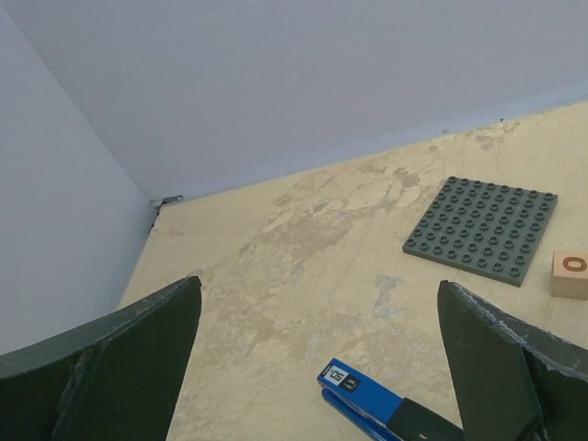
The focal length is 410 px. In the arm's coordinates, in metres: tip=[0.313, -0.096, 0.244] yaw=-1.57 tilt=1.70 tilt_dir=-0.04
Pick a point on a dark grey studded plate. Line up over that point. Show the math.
Dark grey studded plate: pixel (484, 229)
Spot straight below the gripper: below the picture
Offset right in the picture ~ 0.109 m
Offset up in the picture ~ 0.231 m
Picture right, in the arm's axes = (cos(yaw), sin(yaw)) = (cos(-1.57), sin(-1.57)) = (0.001, -1.000)
Picture up, in the arm's axes = (-sin(yaw), cos(yaw)) = (1.000, 0.001)
Move = offset right * picture right + offset up * picture up = 0.109 * (0.001, -1.000) + 0.231 * (1.000, 0.001) = (0.231, -0.109) m
Goal = tip + move = (0.313, -0.096) + (0.231, -0.109) = (0.544, -0.205) m
Length of the move = sqrt(0.231**2 + (-0.109)**2) = 0.255 m
Lined up to begin with (within 0.02 m)? 0.255 >= 0.02, so no
